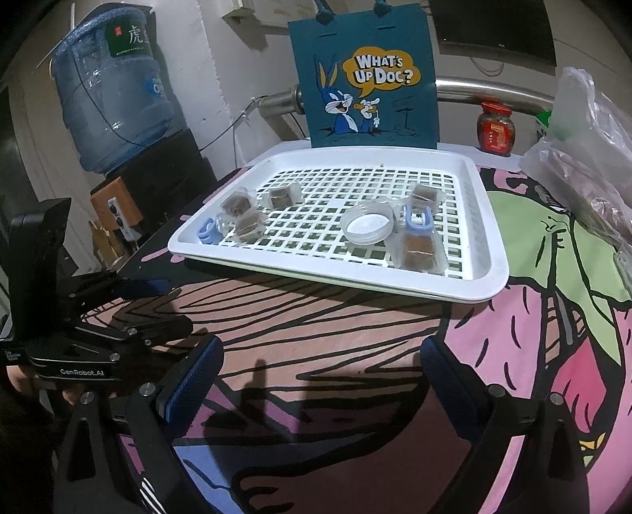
the spot at pixel <228, 294> camera distance - 216 millimeters
Euclidean the spot at pixel <198, 308>–the spot at pixel <282, 419> - 132 millimeters
the spot at pixel <154, 140>-the spot at pixel <282, 419> closer to camera - the spot at pixel <282, 419>
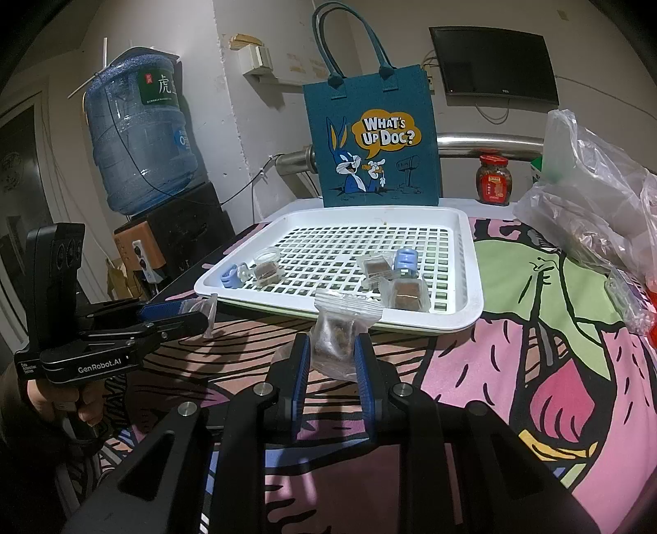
the spot at pixel <513, 102> camera distance - 938 millimeters
Euclidean the spot at pixel <397, 66>–the spot at pixel <340, 358> - 1731 millimeters
the spot at pixel <290, 363>-the spot at pixel <340, 358> closer to camera - the spot at pixel <290, 363>
